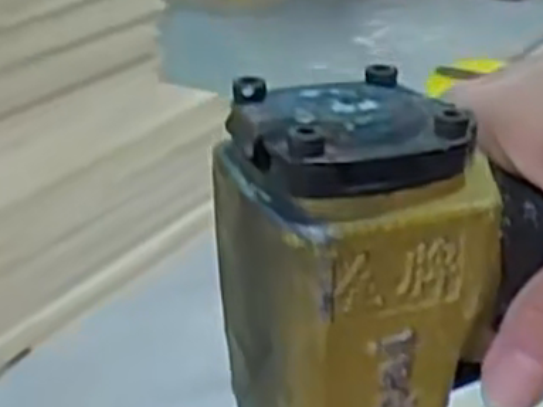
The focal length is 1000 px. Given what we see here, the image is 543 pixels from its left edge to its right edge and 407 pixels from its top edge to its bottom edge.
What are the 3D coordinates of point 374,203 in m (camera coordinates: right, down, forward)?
(0.023, 0.000, 0.221)

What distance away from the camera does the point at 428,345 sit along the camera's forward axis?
0.239 metres

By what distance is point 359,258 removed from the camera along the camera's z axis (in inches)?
8.70

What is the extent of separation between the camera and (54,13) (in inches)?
25.16

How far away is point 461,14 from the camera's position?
1.161 m

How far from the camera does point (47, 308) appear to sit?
23.26 inches

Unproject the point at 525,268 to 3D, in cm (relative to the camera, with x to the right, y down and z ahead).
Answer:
(6.6, 1.7, 25.8)

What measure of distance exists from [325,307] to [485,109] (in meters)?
0.080

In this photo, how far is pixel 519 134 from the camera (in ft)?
0.853

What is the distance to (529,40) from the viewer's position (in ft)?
3.555

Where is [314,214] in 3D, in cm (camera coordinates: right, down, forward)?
(0.9, 0.2, 22.0)

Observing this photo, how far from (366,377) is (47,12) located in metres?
0.455

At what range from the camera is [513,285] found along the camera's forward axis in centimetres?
26.0

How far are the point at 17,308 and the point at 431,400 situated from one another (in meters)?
0.375

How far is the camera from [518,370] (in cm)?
25.8
